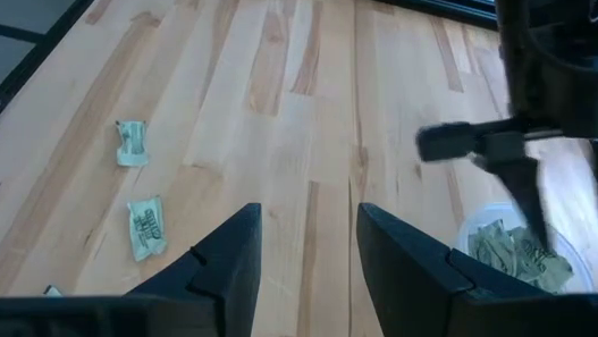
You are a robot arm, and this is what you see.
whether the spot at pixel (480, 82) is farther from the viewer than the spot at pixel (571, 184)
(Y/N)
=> Y.
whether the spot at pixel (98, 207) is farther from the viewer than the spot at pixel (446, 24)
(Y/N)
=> N.
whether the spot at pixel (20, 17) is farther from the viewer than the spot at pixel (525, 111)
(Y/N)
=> Y.
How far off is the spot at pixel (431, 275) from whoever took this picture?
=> The depth is 2.6 inches.
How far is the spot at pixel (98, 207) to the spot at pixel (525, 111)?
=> ~13.3 inches
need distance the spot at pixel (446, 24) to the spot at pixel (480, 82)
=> Just about 6.0 inches.
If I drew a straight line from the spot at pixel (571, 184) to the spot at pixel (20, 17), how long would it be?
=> approx 80.2 inches
